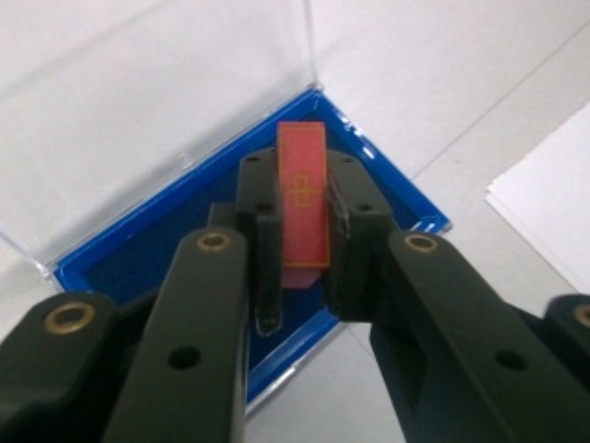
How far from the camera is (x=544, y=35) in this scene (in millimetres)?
227

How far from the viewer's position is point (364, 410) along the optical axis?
0.498ft

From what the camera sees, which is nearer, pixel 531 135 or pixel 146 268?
pixel 146 268

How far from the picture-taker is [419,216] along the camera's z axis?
165mm

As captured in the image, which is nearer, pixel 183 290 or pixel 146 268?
pixel 183 290

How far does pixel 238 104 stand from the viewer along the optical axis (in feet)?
0.628

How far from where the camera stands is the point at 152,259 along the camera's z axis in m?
0.148

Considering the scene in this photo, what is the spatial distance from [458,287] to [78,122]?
17.7 cm

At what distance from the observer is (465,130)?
20.0cm

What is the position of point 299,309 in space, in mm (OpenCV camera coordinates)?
(1, 32, 147)

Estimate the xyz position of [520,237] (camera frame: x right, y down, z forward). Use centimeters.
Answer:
(10.0, 0.7, 18.4)

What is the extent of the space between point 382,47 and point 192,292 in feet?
0.628

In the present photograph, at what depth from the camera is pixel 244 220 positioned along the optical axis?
0.087 meters

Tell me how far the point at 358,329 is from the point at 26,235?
0.142 metres

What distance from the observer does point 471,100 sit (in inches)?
8.14

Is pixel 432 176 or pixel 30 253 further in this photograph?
pixel 432 176

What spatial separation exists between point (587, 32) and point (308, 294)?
0.720 ft

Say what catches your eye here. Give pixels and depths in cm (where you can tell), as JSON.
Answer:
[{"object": "red card", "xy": [301, 196], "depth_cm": 10.1}, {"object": "open case", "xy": [384, 183]}]
